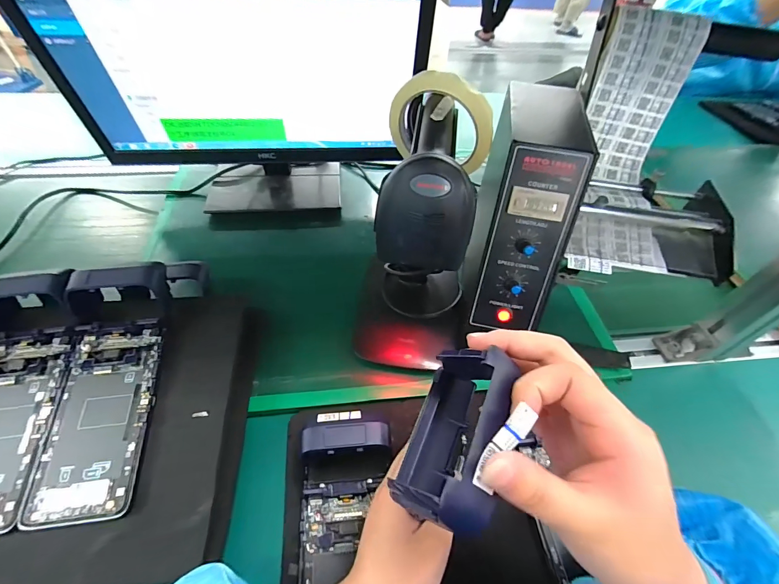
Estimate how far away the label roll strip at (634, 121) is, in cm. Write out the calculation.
Edges: (655, 9), (609, 274)
Actual span ≈ 26.5 cm
Span in the image = √((655 - 609)² + (274 - 9)²) = 269 px
Focal length ≈ 360 px
Depth = focal length · actual span / span in the image = 360 · 26.5 / 269 = 35.5 cm
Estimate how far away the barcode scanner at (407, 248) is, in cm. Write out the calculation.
Edges: (442, 94), (402, 369)
Actual span ≈ 27.3 cm
Span in the image = √((442 - 402)² + (369 - 94)²) = 278 px
Depth = focal length · actual span / span in the image = 360 · 27.3 / 278 = 35.4 cm
